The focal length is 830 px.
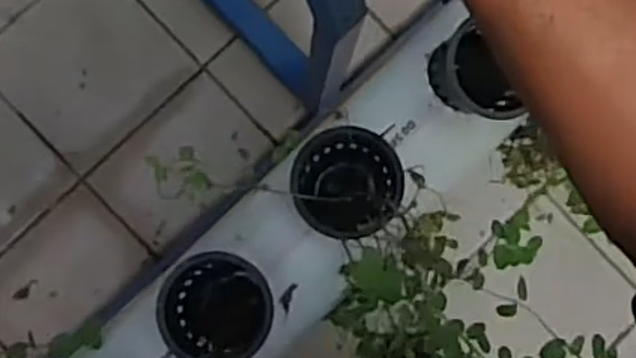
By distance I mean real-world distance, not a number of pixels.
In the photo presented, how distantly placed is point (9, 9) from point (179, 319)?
107.2cm

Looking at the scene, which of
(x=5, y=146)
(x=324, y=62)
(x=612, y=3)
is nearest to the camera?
(x=612, y=3)

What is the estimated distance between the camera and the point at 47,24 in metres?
1.49

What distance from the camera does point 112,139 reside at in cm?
151.1

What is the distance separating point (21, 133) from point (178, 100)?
0.28 meters

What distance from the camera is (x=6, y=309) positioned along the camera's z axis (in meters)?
1.49

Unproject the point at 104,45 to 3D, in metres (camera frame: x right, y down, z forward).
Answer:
(-0.379, -0.238, 1.501)

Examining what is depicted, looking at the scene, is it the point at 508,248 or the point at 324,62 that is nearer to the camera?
the point at 508,248

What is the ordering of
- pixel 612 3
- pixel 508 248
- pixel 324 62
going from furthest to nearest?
pixel 324 62 > pixel 508 248 > pixel 612 3

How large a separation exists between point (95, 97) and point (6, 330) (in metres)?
0.44

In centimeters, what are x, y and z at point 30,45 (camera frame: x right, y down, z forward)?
(-50.7, -23.6, 149.6)

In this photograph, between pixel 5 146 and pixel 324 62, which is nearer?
pixel 324 62

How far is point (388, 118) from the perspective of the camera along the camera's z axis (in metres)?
0.62

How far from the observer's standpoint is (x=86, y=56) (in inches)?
58.86

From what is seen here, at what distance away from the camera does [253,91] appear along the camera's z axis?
1.52 metres

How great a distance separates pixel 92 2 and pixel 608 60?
130.2 cm

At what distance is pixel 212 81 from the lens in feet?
4.99

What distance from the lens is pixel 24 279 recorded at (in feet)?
4.91

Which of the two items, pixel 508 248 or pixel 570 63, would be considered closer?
pixel 570 63

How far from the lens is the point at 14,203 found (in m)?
1.50

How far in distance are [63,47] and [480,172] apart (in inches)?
40.03

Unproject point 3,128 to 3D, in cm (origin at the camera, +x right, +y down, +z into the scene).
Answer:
(-55.5, -9.0, 149.8)

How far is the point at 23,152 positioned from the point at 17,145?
0.057 feet
